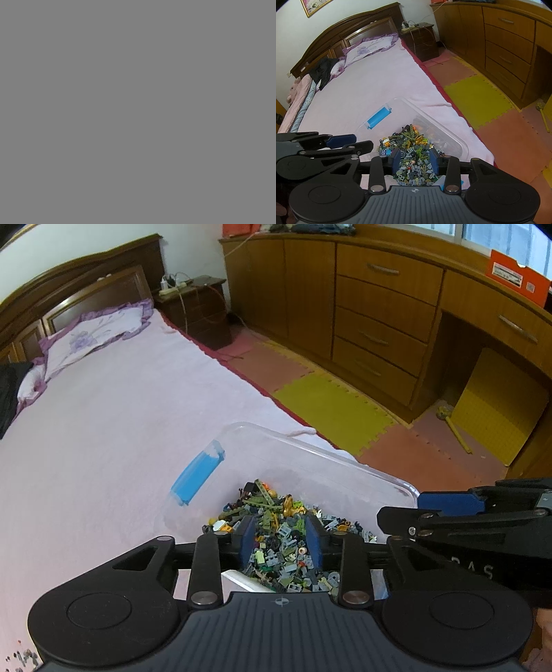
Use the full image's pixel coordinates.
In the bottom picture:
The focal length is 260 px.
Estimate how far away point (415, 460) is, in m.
0.998
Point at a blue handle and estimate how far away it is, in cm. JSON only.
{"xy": [199, 477], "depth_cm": 33.2}
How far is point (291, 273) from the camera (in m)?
1.107
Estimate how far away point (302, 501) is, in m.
0.399
